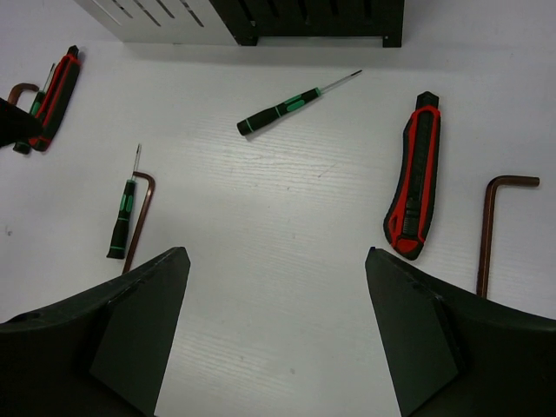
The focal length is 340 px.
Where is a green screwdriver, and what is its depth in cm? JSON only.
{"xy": [267, 116], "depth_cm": 37.5}
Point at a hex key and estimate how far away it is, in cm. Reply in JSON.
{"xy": [505, 180], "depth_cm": 29.8}
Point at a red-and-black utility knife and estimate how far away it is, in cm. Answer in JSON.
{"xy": [408, 219], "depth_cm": 30.4}
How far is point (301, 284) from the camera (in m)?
0.341
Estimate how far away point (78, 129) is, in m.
0.475
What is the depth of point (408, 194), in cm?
30.9
